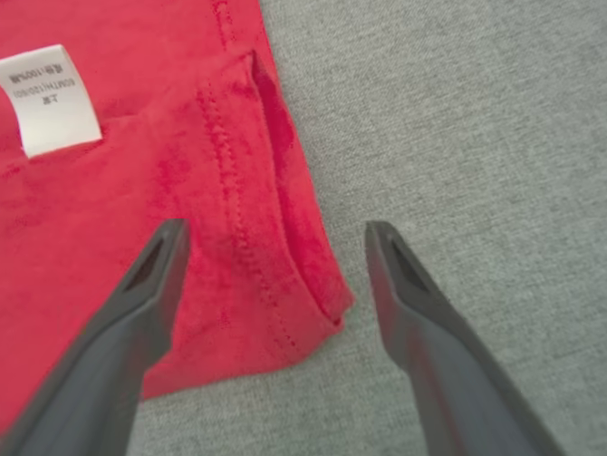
What depth does the camera see the care label at?
14.6cm

Any idea how wide the care label is?
2.5cm

